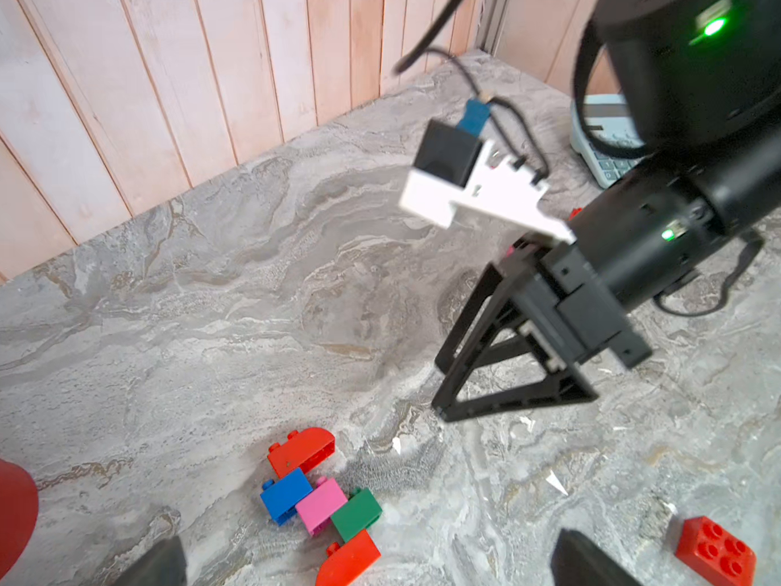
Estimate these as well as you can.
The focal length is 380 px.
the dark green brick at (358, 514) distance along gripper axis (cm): 11.8
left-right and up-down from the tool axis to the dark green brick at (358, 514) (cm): left 0.7, down 13.2
